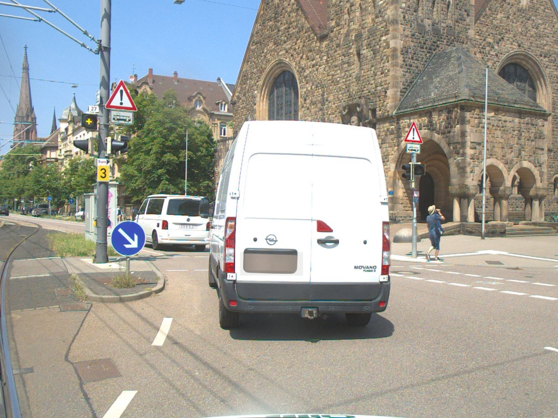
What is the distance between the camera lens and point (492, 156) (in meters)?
30.4

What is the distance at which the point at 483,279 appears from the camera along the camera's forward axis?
13.4m

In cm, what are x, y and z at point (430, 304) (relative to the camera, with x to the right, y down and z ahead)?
(252, 151, 936)

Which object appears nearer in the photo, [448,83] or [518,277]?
[518,277]

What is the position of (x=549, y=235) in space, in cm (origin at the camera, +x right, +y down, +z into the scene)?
(1459, 134, 3033)

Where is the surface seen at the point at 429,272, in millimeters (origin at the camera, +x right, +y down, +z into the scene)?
(3935, 1600, 14756)

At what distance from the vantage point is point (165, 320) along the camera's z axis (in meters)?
7.43

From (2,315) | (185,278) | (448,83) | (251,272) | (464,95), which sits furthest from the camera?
(448,83)

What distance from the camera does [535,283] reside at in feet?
41.5

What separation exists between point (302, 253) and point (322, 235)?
0.30 meters

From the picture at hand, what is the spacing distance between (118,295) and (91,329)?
7.15ft

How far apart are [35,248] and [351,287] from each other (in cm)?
1571

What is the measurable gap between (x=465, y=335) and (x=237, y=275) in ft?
9.55

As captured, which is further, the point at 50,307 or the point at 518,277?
the point at 518,277

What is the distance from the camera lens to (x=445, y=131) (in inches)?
1198

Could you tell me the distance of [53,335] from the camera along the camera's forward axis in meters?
6.58

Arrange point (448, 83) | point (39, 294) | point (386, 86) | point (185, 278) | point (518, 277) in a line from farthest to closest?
point (386, 86), point (448, 83), point (518, 277), point (185, 278), point (39, 294)

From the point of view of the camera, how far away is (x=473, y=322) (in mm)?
7825

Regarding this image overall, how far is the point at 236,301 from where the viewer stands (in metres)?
6.14

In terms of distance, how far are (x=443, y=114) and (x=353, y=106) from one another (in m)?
7.48

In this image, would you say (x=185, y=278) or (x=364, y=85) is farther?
(x=364, y=85)

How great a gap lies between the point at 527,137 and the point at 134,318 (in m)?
29.7

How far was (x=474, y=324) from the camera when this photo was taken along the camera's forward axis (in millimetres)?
7735
